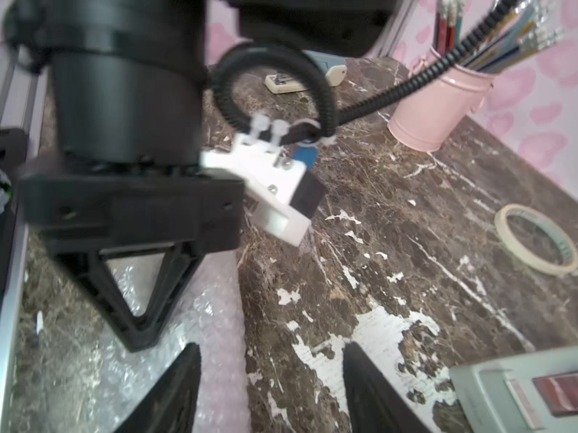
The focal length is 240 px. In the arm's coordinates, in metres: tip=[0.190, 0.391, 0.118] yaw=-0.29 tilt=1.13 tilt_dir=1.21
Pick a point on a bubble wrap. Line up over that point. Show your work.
Bubble wrap: pixel (206, 320)
Going straight down, the gripper lands at: (250, 386)
Offset right in the image ≈ -0.034 m
Offset up in the image ≈ 0.026 m
Image right, in the arm's axes = (cos(yaw), sin(yaw)) = (cos(-0.29), sin(-0.29)) = (0.958, -0.286)
Image up, in the arm's axes = (-sin(yaw), cos(yaw)) = (0.286, 0.958)
Move = offset right · image right + offset up · image up = -0.034 · (0.958, -0.286) + 0.026 · (0.286, 0.958) = (-0.025, 0.035) m
Target = tip + move = (0.190, 0.391) + (-0.025, 0.035) = (0.165, 0.426) m
Distance to move = √((-0.025)² + 0.035²) = 0.043 m
Lined up before the move (within 0.02 m)? 0.043 ≥ 0.02, so no
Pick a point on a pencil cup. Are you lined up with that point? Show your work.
Pencil cup: pixel (427, 114)
Going straight down, the gripper lands at: (250, 386)
Offset right in the image ≈ 0.235 m
Offset up in the image ≈ 0.309 m
Image right, in the arm's axes = (cos(yaw), sin(yaw)) = (cos(-0.29), sin(-0.29)) = (0.958, -0.286)
Image up, in the arm's axes = (-sin(yaw), cos(yaw)) = (0.286, 0.958)
Move = offset right · image right + offset up · image up = 0.235 · (0.958, -0.286) + 0.309 · (0.286, 0.958) = (0.314, 0.229) m
Target = tip + move = (0.190, 0.391) + (0.314, 0.229) = (0.504, 0.620) m
Distance to move = √(0.314² + 0.229²) = 0.389 m
Lined up (within 0.02 m)? 0.389 ≥ 0.02, so no
